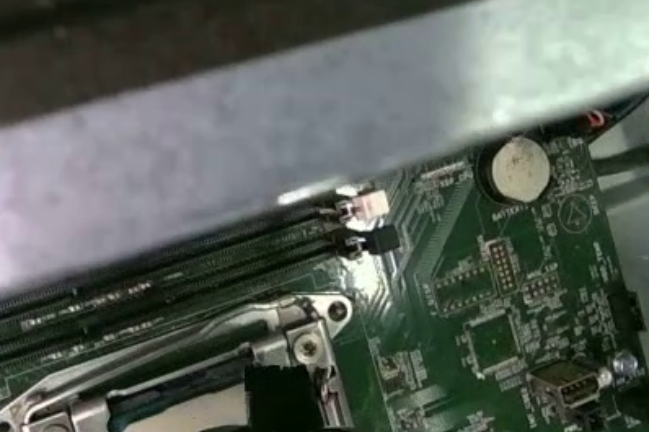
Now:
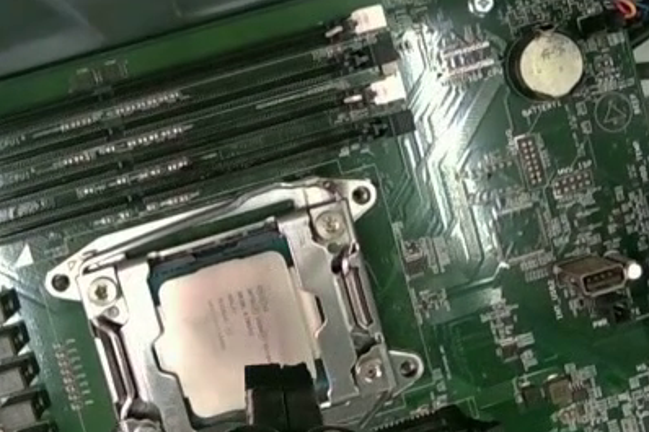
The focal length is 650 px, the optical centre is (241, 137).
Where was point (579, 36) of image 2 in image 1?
[543, 139]
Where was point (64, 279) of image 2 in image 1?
[5, 427]
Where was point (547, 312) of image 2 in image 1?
[521, 421]
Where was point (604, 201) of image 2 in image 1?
[570, 303]
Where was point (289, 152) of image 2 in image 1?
[262, 269]
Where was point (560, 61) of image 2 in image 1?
[528, 166]
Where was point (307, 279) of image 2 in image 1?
hidden
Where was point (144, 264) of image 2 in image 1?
[102, 406]
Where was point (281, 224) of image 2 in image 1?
[256, 349]
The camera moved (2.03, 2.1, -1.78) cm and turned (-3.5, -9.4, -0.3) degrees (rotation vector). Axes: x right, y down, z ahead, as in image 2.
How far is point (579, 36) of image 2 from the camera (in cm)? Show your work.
In image 1: (543, 139)
Lens distortion: small
With the camera's turn undone = (543, 139) rotated by (3.5, 9.4, 0.3) degrees = (686, 99)
Parallax in x = 686 - 579 = 107 px
Pixels from centre = 686 - 241 = 445 px
Depth = (focal length * move right - pixels from centre * move ahead) / parallax = (650 * 2.03 - 445 * (-1.78)) / 107 = (1319.5 - (-792.1)) / 107 = 2111.6 / 107 = 19.7 cm
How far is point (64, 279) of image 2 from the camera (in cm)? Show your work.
In image 1: (5, 427)
Lens distortion: small
With the camera's turn undone = (5, 427) rotated by (3.5, 9.4, 0.3) degrees = (123, 368)
Parallax in y = 368 - 279 = 89 px
Pixels from centre = 368 - 137 = 231 px
Depth = (focal length * move down - pixels from centre * move ahead) / parallax = (650 * 2.1 - 231 * (-1.78)) / 89 = (1365 - (-411.18)) / 89 = 1776.18 / 89 = 20.0 cm
